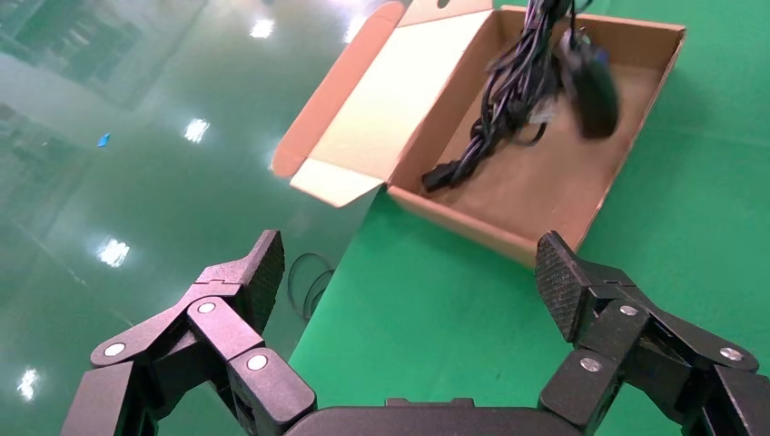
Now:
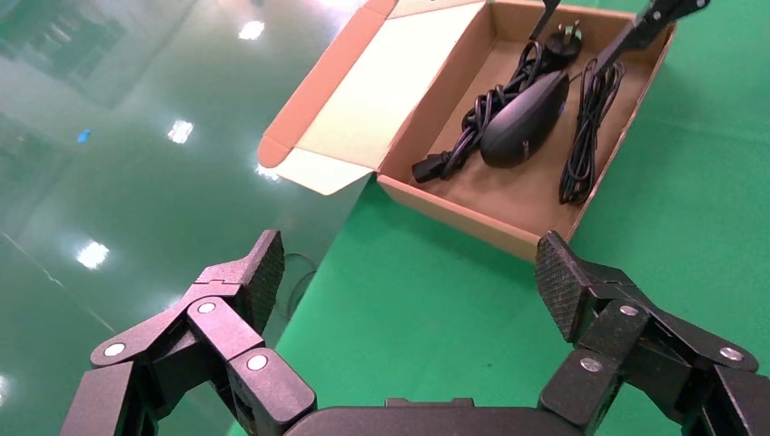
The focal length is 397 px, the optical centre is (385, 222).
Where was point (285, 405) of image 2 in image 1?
on the gripper
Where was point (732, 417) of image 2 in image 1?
on the gripper
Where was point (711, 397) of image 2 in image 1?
on the gripper
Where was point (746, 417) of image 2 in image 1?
on the gripper
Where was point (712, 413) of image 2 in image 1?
on the gripper
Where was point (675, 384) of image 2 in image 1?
on the gripper
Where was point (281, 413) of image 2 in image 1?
on the gripper
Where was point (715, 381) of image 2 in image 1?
on the gripper
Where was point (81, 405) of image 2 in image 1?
on the gripper
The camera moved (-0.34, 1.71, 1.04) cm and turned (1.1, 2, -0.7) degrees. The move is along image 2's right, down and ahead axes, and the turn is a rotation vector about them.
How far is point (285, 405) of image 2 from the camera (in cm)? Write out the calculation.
Match in image 1: it moves with the camera, so can't triangulate
Depth by eye ≈ 7.5 cm
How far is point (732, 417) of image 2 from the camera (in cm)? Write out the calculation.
Match in image 1: it moves with the camera, so can't triangulate
Depth by eye ≈ 7.7 cm
